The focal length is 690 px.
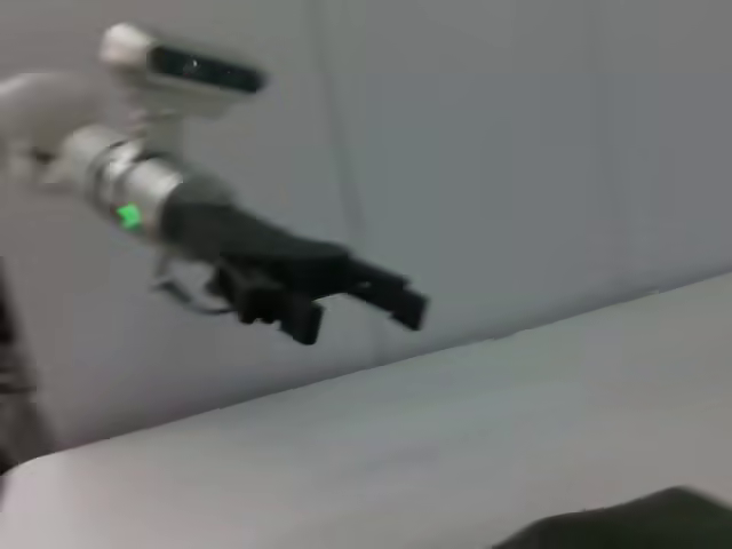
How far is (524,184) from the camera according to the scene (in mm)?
953

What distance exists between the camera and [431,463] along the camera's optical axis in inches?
23.31

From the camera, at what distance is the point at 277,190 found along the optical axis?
832mm

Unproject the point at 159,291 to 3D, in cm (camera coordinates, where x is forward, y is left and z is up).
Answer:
(80.6, 24.7, -1.5)

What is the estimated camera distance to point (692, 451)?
1.785 ft

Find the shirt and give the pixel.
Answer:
(641, 522)

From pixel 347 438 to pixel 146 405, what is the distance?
0.282 meters

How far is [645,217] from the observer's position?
1.032 meters

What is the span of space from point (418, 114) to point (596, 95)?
0.909 ft

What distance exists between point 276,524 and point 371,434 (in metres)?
0.161

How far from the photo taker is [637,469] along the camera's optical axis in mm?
530

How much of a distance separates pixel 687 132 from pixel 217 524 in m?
0.872

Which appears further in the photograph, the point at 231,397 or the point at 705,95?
the point at 705,95

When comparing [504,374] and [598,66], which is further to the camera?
[598,66]

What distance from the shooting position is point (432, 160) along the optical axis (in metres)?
0.900

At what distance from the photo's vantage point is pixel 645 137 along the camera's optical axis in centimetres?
101.6

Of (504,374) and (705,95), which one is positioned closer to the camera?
(504,374)

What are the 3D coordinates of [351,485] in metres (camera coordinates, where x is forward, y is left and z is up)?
(0.576, 0.017, -0.172)
